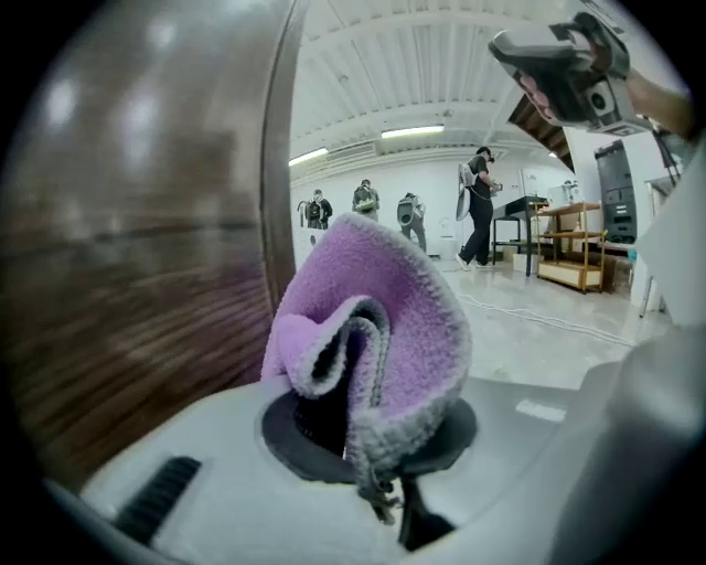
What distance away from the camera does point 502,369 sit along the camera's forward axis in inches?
13.80

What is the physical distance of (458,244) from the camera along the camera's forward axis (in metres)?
3.52

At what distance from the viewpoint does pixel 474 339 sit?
53.3cm

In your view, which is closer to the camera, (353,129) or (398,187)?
(353,129)

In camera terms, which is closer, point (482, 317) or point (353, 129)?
point (482, 317)

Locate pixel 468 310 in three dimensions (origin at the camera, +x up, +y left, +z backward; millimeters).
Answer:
(-181, -586, -783)

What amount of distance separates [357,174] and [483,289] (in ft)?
14.34

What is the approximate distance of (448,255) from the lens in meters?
3.64

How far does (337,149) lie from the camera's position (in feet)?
11.62

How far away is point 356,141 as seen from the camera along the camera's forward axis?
3.29 metres

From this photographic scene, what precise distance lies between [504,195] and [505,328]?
171.89 inches

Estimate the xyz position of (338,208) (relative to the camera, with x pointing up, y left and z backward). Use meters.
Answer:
(1.957, 0.556, -4.546)

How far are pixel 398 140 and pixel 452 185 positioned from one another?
1.73 m

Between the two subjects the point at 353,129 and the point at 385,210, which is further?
the point at 385,210

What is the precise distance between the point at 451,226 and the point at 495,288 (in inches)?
124.90

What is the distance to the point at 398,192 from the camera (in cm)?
398.6

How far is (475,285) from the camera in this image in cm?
122.1
